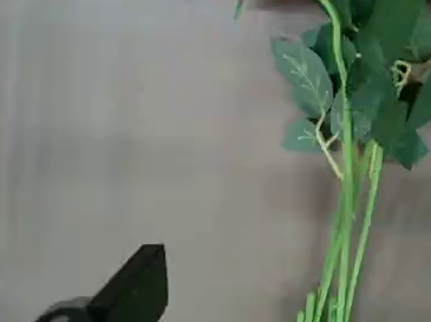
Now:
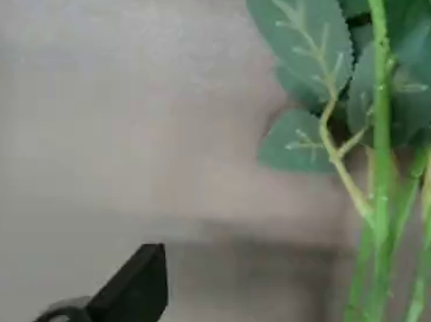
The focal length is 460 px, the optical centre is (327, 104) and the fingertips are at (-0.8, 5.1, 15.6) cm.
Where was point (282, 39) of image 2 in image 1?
[294, 79]
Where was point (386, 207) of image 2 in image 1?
[351, 173]
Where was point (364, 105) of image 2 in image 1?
[338, 119]
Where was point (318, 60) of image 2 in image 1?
[314, 93]
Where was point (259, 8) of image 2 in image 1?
[281, 63]
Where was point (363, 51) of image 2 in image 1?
[337, 90]
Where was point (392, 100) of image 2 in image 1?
[352, 118]
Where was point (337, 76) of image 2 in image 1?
[325, 102]
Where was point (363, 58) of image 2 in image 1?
[337, 95]
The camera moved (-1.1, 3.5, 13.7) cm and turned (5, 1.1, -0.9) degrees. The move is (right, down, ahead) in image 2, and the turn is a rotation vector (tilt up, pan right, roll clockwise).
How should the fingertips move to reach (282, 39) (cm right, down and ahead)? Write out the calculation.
In image 1: (294, 79)
Lens distortion: small
With the camera's turn undone = (294, 79) rotated by (-5, -1.1, 0.9) degrees = (285, 119)
Parallax in y = 119 − 39 = 80 px
Pixels from centre = 119 − 104 = 15 px
Depth = (focal length × move down − pixels from centre × move ahead) / parallax = (460 × 3.5 − 15 × 13.7) / 80 = (1610 − 205.5) / 80 = 1404.5 / 80 = 17.6 cm
Right of the camera = (x − centre x) × depth / focal length = (282 − 327) × 17.6 / 460 = -1.7 cm
Down from the camera = (y − centre y) × depth / focal length = (39 − 104) × 17.6 / 460 = -2.5 cm
Offset = (right, down, depth) − fingertips = (-1.7, -2.5, 17.6) − (-0.8, 5.1, 15.6) = (-0.9, -7.6, 2.0) cm
Between the fingers? no
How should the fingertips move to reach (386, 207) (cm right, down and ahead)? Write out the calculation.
In image 1: (351, 173)
Lens distortion: small
With the camera's turn undone = (351, 173) rotated by (-5, -1.1, 0.9) degrees = (341, 215)
Parallax in x = 341 − 386 = -45 px
Pixels from centre = 341 − 327 = 14 px
Depth = (focal length × move right − pixels from centre × move ahead) / parallax = (460 × (-1.1) − 14 × 13.7) / (-45) = (-506 − 191.8) / (-45) = -697.8 / (-45) = 15.5 cm
Right of the camera = (x − centre x) × depth / focal length = (386 − 327) × 15.5 / 460 = 2.0 cm
Down from the camera = (y − centre y) × depth / focal length = (207 − 104) × 15.5 / 460 = 3.5 cm
Offset = (right, down, depth) − fingertips = (2.0, 3.5, 15.5) − (-0.8, 5.1, 15.6) = (2.8, -1.6, -0.1) cm
Between the fingers? maybe
